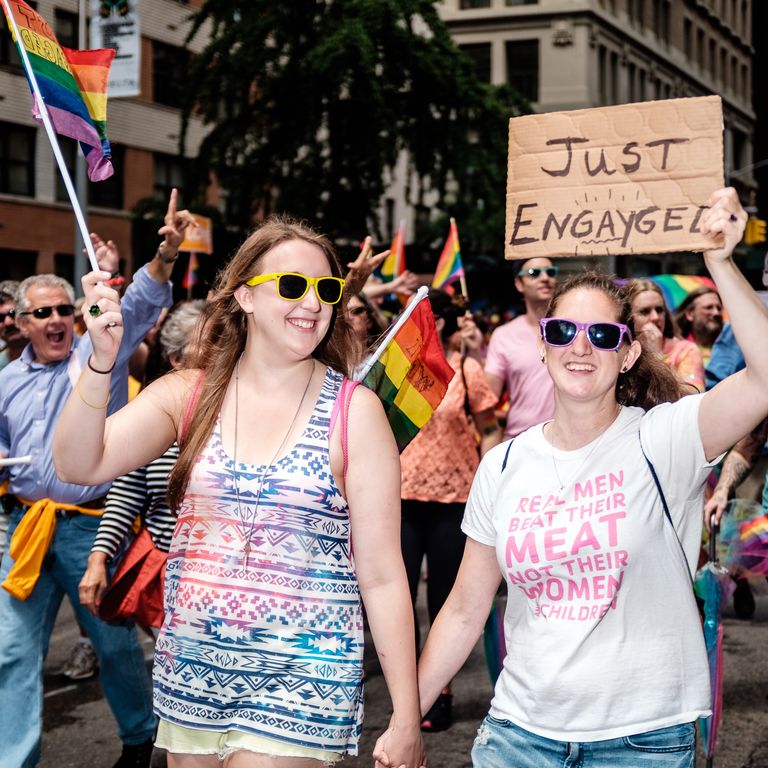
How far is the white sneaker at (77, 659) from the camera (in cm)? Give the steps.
Opposite edges: (80, 637), (80, 681)
True size across the line of sight ≈ 23.8 cm
Size in pixels = 681 - 637 = 44 px
Focal length ≈ 1210 px
Depth = focal length * true size / size in pixels = 1210 * 23.8 / 44 = 654.5 cm
